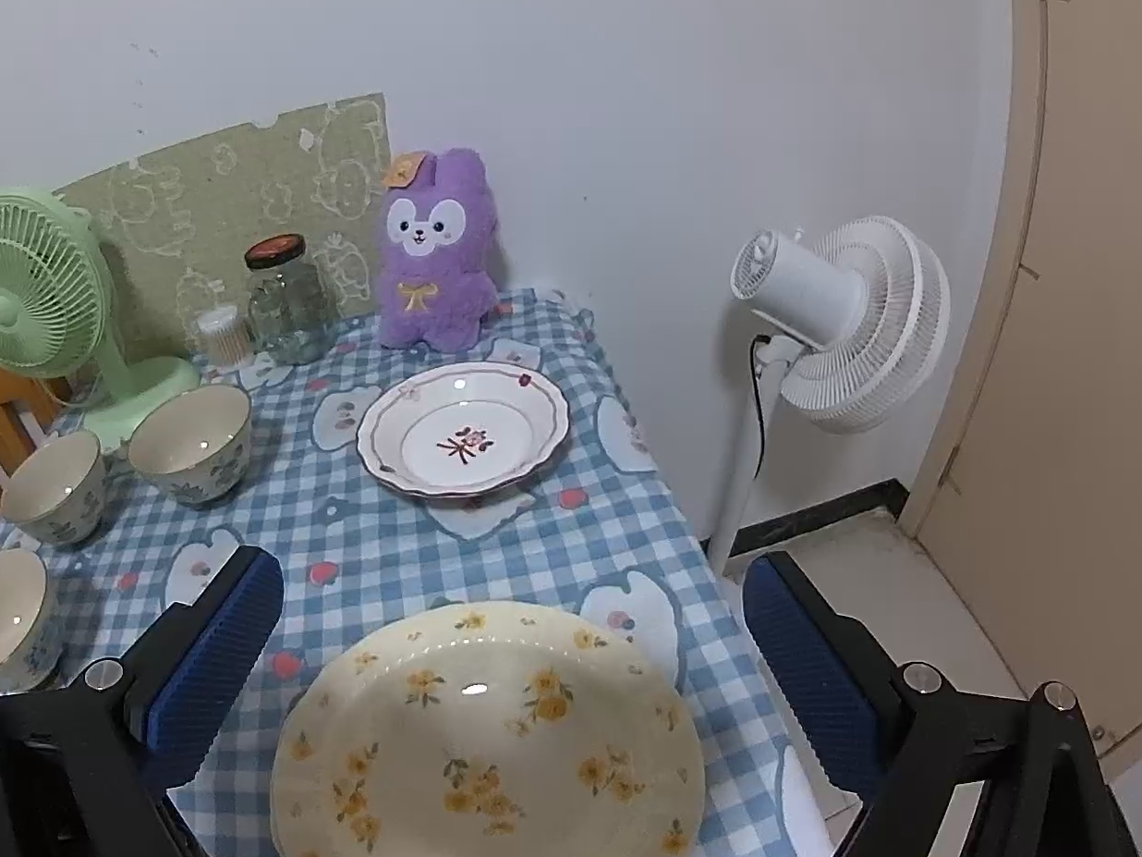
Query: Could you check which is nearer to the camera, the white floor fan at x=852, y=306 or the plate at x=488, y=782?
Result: The plate.
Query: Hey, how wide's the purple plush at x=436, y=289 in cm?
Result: 11.5 centimeters.
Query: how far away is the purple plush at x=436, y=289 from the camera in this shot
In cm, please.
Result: 58.6 centimeters.
